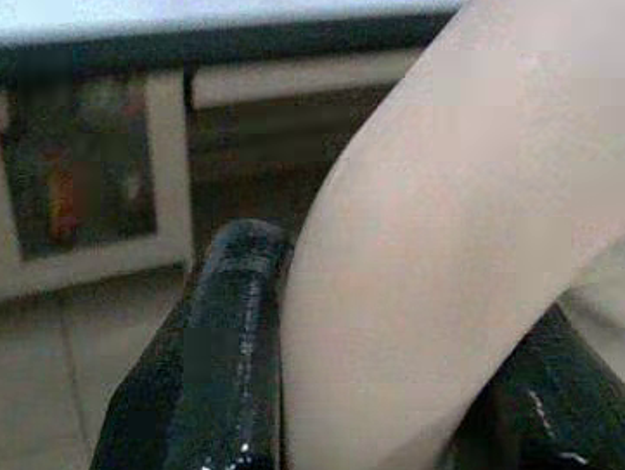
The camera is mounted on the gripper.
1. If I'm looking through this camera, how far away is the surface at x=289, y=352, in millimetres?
68mm
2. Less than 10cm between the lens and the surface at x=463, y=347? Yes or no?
yes
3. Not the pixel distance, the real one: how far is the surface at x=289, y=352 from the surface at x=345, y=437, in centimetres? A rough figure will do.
1cm
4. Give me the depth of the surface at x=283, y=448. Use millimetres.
67mm
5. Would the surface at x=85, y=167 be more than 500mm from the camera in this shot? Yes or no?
yes
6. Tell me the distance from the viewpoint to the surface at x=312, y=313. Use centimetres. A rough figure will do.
7cm
